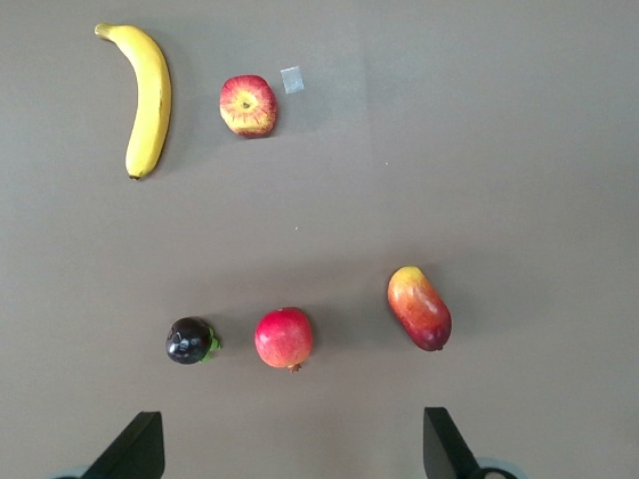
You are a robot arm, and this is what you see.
Q1. Horizontally in the photo, is the path from the banana to the red apple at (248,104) to the right or to the left?
A1. right

Q2. From the camera's view, to reach the banana, which way must the small pale scrap travel horizontally?
A2. left

Q3. Considering the gripper fingers open to 0.039 m, is the red apple narrow enough to fit between them?
A3. No

